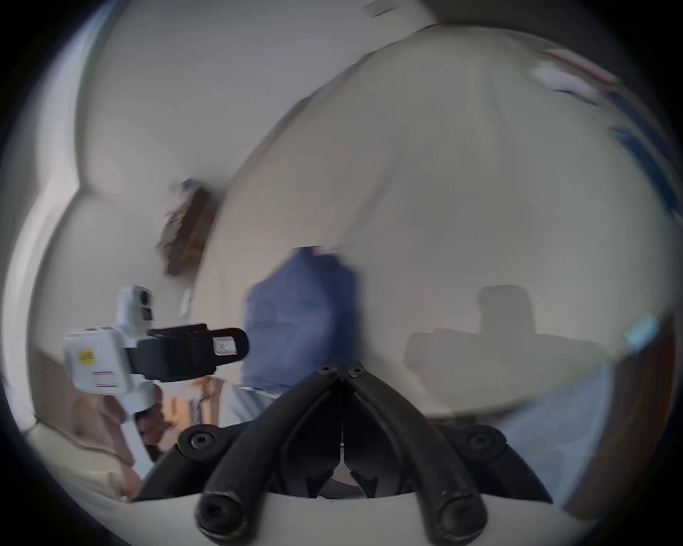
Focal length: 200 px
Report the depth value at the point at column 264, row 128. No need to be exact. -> 1.17 meters.
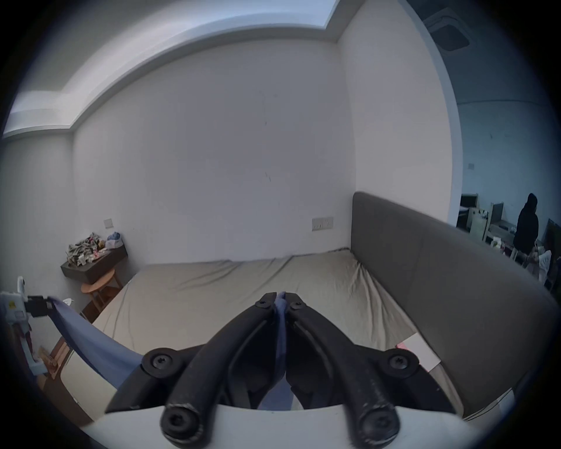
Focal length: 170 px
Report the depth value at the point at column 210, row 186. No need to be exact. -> 1.14 meters.
